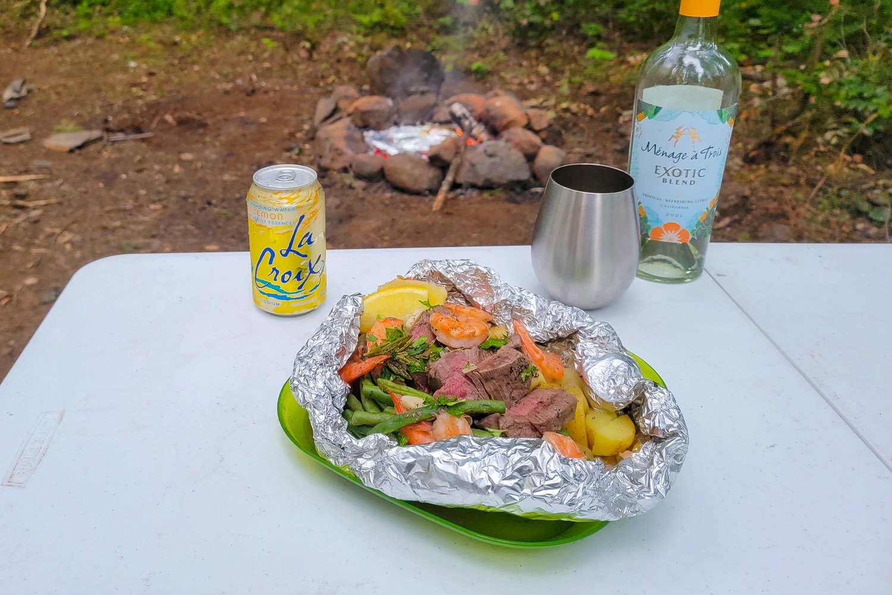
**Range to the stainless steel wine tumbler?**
93.8 cm

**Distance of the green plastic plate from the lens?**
76.8 cm

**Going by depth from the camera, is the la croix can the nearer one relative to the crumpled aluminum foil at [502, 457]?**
nope

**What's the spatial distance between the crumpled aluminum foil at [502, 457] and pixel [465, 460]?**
2.3 cm

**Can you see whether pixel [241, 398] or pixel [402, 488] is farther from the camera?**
pixel [241, 398]

